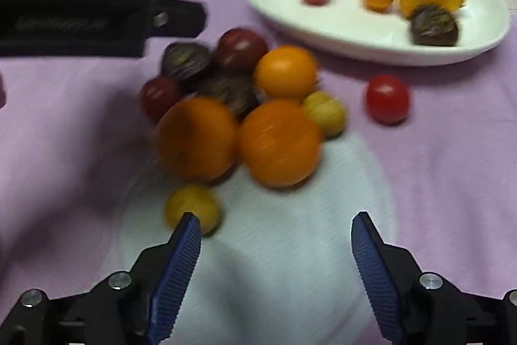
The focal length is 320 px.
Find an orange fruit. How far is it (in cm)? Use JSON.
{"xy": [279, 142], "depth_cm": 15.1}
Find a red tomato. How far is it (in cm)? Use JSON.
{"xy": [386, 93], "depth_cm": 18.3}
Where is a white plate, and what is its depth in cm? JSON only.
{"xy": [354, 25], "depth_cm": 25.3}
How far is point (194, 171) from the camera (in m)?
0.16
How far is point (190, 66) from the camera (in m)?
0.22
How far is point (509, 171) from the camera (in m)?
0.16
